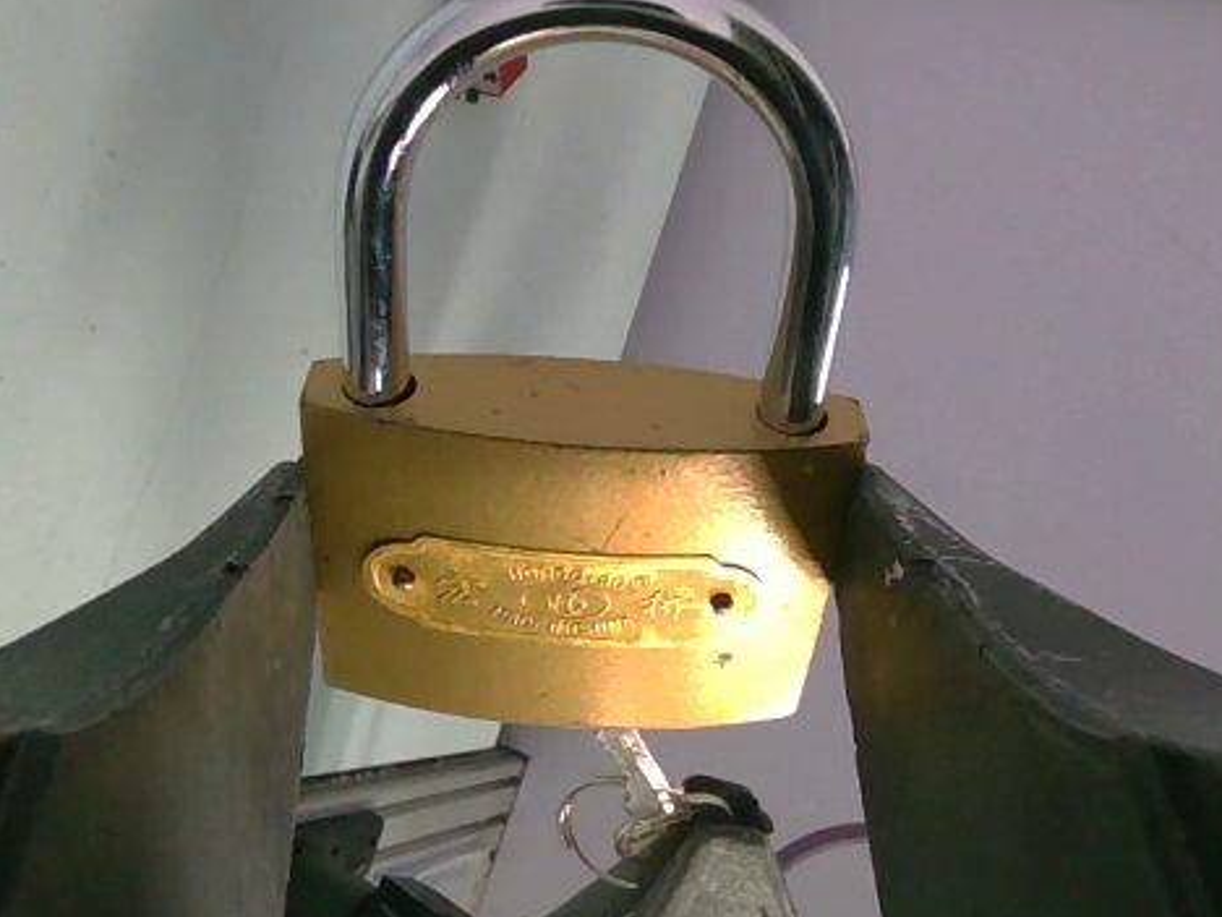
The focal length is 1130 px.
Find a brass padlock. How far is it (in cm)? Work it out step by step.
Position in the image: (580, 510)
Opposite edges: (347, 339), (830, 351)
Size in the image = √((830 - 347)² + (351 - 339)²) = 483 px
True size ≈ 5.4 cm
Distance from the camera = focal length × true size / size in the image = 1130 × 5.4 / 483 = 12.6 cm
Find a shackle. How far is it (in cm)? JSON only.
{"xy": [557, 3], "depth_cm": 10.5}
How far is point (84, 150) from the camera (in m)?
0.394
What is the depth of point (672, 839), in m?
0.184
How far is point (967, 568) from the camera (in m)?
0.106
